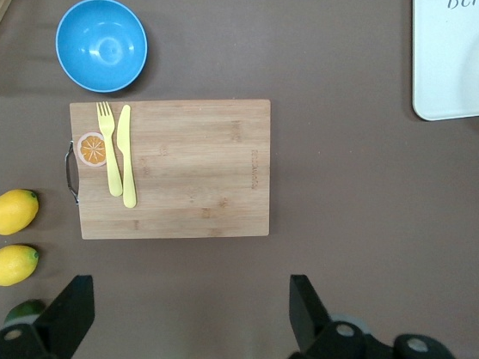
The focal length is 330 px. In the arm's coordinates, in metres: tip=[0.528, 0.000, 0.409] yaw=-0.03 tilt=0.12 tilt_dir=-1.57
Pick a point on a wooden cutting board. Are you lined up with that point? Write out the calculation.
Wooden cutting board: pixel (202, 150)
Spot straight below the gripper: (206, 145)
Offset right in the picture ≈ -0.007 m
Offset up in the picture ≈ -0.008 m
Picture right, in the arm's axes = (cos(yaw), sin(yaw)) = (cos(-0.03), sin(-0.03)) = (1.000, -0.030)
Picture up, in the arm's axes = (-sin(yaw), cos(yaw)) = (0.030, 1.000)
Move = offset right × picture right + offset up × picture up = -0.007 × (1.000, -0.030) + (-0.008) × (0.030, 1.000) = (-0.007, -0.008) m
New position = tip + move = (0.528, 0.000) + (-0.007, -0.008) = (0.521, -0.008) m
Distance to move = √((-0.007)² + (-0.008)²) = 0.011 m
Lined up (within 0.02 m)? 0.011 < 0.02, so yes
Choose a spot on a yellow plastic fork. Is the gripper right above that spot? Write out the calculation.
Yellow plastic fork: pixel (106, 122)
Spot straight below the gripper: (206, 145)
Offset right in the picture ≈ -0.161 m
Offset up in the picture ≈ 0.042 m
Picture right, in the arm's axes = (cos(yaw), sin(yaw)) = (cos(-0.03), sin(-0.03)) = (1.000, -0.030)
Picture up, in the arm's axes = (-sin(yaw), cos(yaw)) = (0.030, 1.000)
Move = offset right × picture right + offset up × picture up = -0.161 × (1.000, -0.030) + 0.042 × (0.030, 1.000) = (-0.160, 0.047) m
New position = tip + move = (0.528, 0.000) + (-0.160, 0.047) = (0.368, 0.047) m
Distance to move = √((-0.160)² + 0.047²) = 0.167 m
Lined up (within 0.02 m)? 0.167 ≥ 0.02, so no
